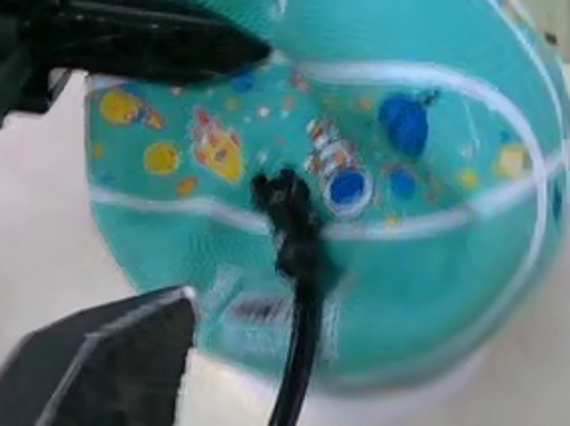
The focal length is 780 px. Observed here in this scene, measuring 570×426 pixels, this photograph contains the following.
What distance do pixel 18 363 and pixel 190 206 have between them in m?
0.218

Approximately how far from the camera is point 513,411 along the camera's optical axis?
0.918ft

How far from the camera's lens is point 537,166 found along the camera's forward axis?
9.09 inches

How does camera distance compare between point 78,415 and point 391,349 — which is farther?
point 391,349

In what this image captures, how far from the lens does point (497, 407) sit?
28.3 cm

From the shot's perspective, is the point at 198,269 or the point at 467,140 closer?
the point at 467,140

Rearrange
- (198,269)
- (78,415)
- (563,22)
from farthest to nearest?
1. (563,22)
2. (198,269)
3. (78,415)

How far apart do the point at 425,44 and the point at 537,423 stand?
0.142 m

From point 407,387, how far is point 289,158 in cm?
8.9

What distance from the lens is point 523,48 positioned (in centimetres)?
23.7

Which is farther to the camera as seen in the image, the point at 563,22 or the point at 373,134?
the point at 563,22

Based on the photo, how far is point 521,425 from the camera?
27.4 centimetres

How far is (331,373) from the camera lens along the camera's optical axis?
0.253 meters

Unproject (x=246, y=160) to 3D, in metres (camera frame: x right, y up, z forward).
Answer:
(-0.013, 0.019, 0.285)

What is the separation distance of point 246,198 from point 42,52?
0.084m

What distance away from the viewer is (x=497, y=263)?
229 mm

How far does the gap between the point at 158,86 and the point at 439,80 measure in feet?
0.372

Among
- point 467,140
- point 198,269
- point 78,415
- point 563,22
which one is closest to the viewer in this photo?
point 78,415

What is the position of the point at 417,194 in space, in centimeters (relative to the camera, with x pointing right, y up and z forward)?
(4.1, 0.6, 24.1)

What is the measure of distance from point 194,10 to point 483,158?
0.121m

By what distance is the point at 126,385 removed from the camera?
0.264ft

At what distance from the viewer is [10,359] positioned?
76 mm

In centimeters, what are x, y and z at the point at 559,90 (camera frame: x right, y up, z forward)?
(9.2, 4.1, 25.5)
